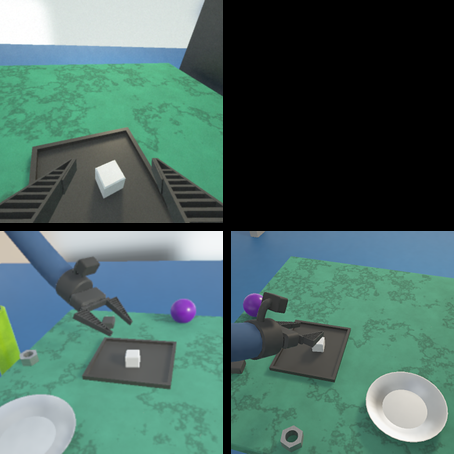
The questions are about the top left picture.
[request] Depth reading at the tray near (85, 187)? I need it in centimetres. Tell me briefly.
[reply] 18.5 centimeters, roughly.
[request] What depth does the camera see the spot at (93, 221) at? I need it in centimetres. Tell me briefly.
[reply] Approximately 15.8 centimeters.
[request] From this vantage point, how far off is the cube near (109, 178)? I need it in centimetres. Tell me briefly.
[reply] It's about 16.8 centimeters away.
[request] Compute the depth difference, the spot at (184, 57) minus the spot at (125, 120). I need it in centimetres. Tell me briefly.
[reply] 34.5 centimeters.
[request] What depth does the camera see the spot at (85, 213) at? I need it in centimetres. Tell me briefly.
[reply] Around 16.3 centimeters.
